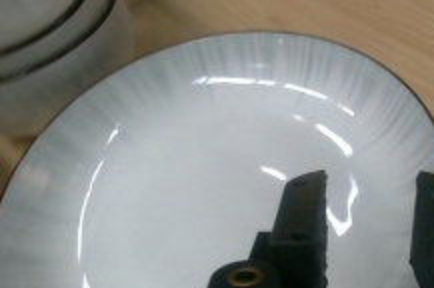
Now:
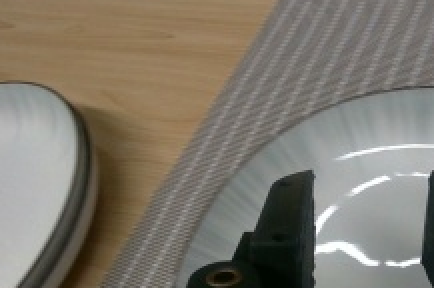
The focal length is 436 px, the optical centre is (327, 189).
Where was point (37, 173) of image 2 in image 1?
[339, 173]
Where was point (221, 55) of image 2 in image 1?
out of view
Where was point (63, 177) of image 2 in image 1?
[376, 196]
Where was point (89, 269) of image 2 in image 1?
out of view
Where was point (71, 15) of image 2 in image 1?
out of view
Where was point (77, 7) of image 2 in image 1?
out of view
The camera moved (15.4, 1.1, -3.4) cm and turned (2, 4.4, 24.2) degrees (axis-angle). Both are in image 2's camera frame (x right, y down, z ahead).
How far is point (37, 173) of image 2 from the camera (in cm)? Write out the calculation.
Same point in image 1: (339, 173)
Lens distortion: small
Without the rotation = (339, 173) rotated by (-2, -4.4, -24.2) degrees = (302, 191)
Disparity in x = 302 − 37 = 265 px
Pixels from centre = 302 − 327 = -25 px
Depth = (focal length × move right − pixels from centre × move ahead) ÷ disparity = (436 × 15.4 − (-25) × (-3.4)) ÷ 265 = (6714.4 − 85) ÷ 265 = 6629.4 ÷ 265 = 25.0 cm
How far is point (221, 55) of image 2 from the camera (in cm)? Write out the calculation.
Same point in image 1: out of view, so can't triangulate
Estimated depth ≈ 28.7 cm
